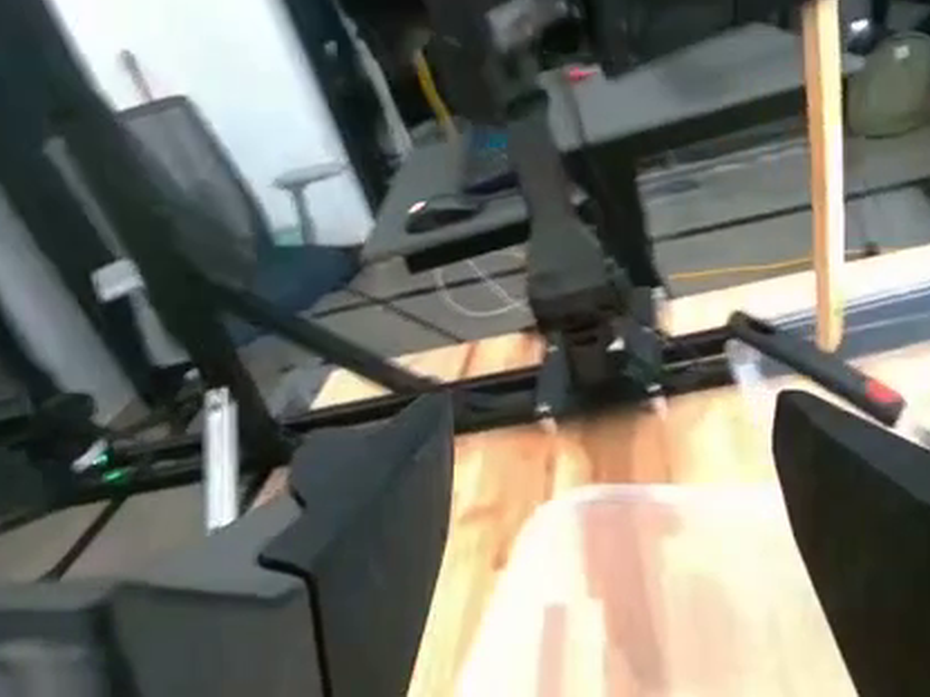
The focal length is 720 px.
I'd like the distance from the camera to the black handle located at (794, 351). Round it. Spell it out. Forty-six centimetres.
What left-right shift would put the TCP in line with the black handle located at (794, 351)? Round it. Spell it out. Right fourteen centimetres.
